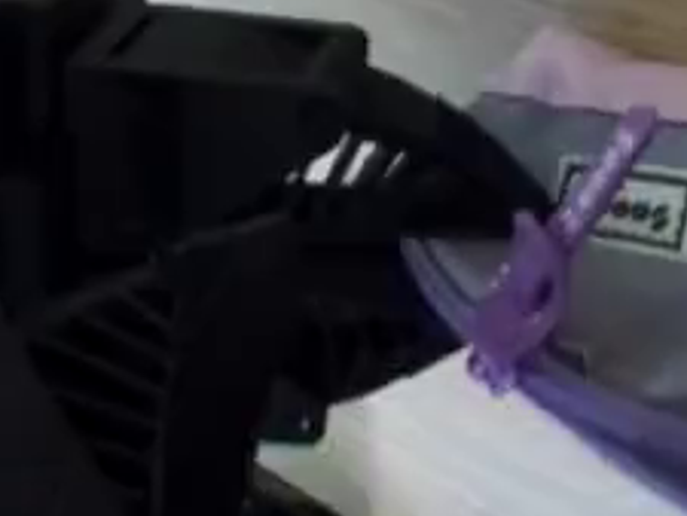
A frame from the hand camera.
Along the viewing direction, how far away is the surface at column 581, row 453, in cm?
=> 37.5 cm
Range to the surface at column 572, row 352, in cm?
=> 22.0 cm
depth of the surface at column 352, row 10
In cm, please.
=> 35.0 cm
